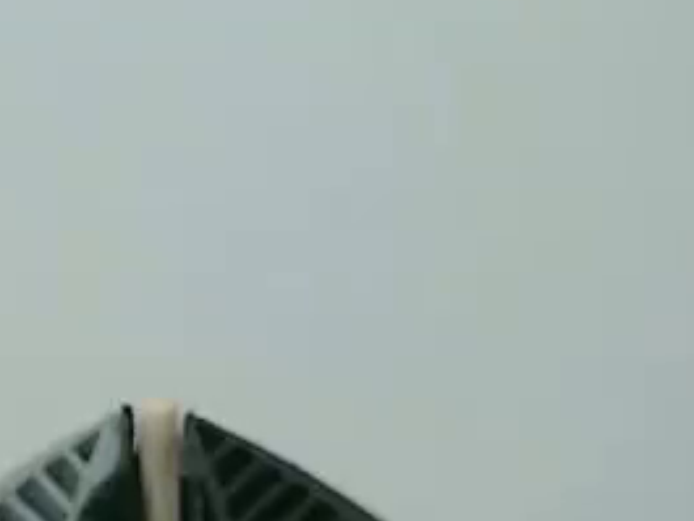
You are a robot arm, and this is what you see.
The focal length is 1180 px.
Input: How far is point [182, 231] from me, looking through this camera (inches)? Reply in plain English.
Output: 18.8 inches from the camera.
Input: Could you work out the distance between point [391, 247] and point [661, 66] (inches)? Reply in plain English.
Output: About 5.3 inches, straight-line.
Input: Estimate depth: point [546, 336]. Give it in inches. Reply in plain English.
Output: About 20.2 inches from the camera.
